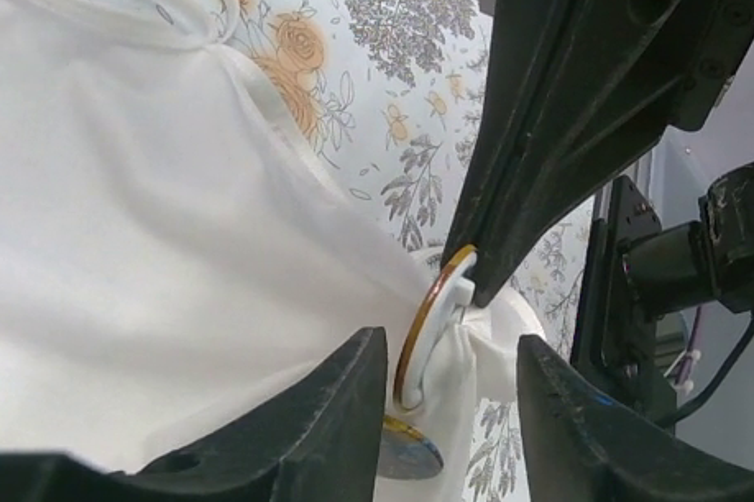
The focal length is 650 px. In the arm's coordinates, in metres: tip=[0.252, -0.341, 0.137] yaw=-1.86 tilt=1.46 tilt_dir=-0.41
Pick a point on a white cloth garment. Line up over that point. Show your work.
White cloth garment: at (156, 256)
Spot straight below the gripper: (423, 354)
Error right in the picture ≈ -0.032 m
Error up in the picture ≈ 0.054 m
Picture right, in the arm's axes = (cos(yaw), sin(yaw)) = (cos(-1.86), sin(-1.86)) = (-0.285, -0.958)
Picture up, in the arm's axes = (-sin(yaw), cos(yaw)) = (0.958, -0.285)
Move = error right × picture right + error up × picture up = -0.032 × (-0.285, -0.958) + 0.054 × (0.958, -0.285) = (0.061, 0.015) m
New position = tip + move = (0.252, -0.341) + (0.061, 0.015) = (0.313, -0.326) m
Length of the move = √(0.061² + 0.015²) = 0.063 m
Lined up already (within 0.02 m)? 0.063 ≥ 0.02, so no
